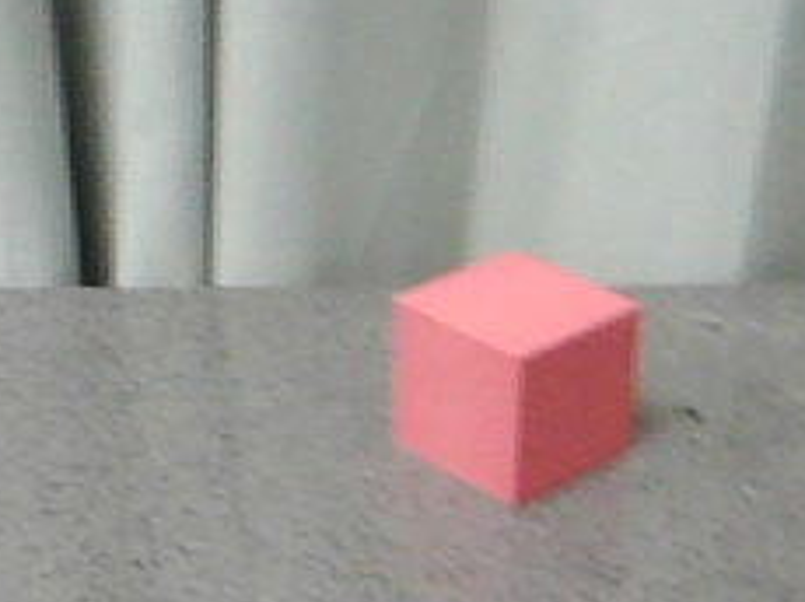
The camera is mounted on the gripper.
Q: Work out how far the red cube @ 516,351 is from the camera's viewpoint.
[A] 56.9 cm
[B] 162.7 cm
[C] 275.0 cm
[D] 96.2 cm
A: [A] 56.9 cm
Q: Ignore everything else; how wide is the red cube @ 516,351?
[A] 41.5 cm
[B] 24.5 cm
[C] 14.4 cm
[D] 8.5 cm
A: [D] 8.5 cm
